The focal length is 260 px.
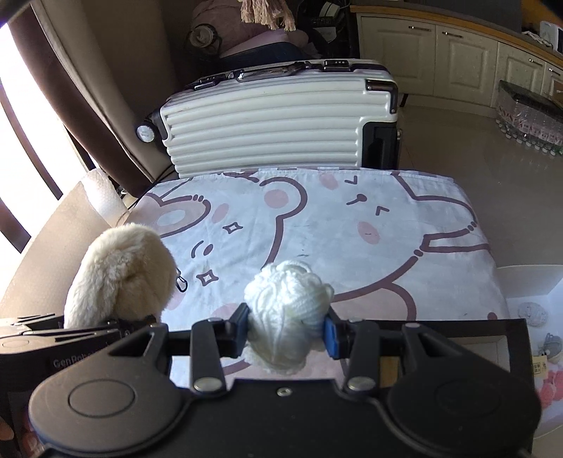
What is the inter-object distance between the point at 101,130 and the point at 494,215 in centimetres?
101.8

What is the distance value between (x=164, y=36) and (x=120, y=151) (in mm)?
379

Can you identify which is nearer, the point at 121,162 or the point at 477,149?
the point at 121,162

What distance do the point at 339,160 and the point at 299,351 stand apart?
42.9 cm

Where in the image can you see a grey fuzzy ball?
(533, 314)

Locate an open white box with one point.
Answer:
(528, 282)

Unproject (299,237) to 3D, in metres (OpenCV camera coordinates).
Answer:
(0.017, -0.009, 0.387)

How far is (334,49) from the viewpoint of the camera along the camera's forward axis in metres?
0.883

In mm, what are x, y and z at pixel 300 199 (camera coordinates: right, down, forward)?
(21, -76, 440)

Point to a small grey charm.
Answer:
(551,344)

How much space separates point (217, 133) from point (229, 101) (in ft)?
0.241

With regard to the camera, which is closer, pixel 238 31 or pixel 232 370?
pixel 232 370

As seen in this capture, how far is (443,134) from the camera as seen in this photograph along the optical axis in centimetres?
86.7

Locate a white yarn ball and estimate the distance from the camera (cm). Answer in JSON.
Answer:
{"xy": [289, 310], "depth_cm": 11.0}

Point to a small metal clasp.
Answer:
(180, 282)

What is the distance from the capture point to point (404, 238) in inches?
14.10

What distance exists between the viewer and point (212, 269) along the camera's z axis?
1.219 feet

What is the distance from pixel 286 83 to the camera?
0.378m

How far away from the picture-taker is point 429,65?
0.863m

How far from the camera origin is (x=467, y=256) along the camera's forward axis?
317 millimetres

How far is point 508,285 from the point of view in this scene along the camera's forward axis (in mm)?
375

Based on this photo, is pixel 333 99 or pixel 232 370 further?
pixel 333 99
